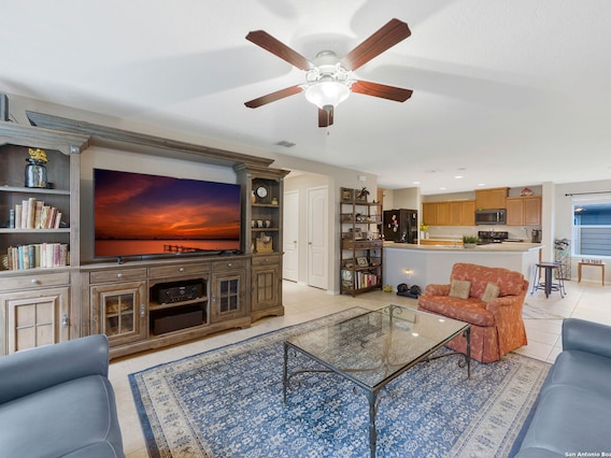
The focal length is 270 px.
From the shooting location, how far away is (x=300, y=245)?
6.19 metres

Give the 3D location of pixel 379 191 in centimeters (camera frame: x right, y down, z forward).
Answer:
(208, -104, 760)

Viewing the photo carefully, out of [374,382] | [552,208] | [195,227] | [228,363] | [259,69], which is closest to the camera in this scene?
[374,382]

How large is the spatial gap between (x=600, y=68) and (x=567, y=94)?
38 centimetres

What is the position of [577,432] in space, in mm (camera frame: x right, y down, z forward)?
(1101, 825, 1078)

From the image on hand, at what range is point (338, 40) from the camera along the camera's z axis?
65.7 inches

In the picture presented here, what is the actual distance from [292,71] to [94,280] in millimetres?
2512

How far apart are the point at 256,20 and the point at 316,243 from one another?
4.42 m

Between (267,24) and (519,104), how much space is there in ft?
7.60

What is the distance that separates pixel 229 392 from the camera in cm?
216

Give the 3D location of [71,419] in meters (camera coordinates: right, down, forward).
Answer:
(-0.99, 0.81, 1.20)

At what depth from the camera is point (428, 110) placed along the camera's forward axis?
8.54ft

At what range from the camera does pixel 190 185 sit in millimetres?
3270

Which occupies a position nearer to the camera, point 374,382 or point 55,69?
point 374,382

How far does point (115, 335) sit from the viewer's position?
268 cm

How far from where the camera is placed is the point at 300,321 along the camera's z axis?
3.75 meters

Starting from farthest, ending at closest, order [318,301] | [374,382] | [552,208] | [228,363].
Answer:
[552,208], [318,301], [228,363], [374,382]

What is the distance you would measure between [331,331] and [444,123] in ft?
8.07

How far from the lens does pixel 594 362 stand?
1609 mm

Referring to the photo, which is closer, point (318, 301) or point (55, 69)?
point (55, 69)

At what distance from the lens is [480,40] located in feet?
5.30

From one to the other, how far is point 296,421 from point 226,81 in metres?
2.52

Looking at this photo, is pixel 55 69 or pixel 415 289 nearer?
pixel 55 69
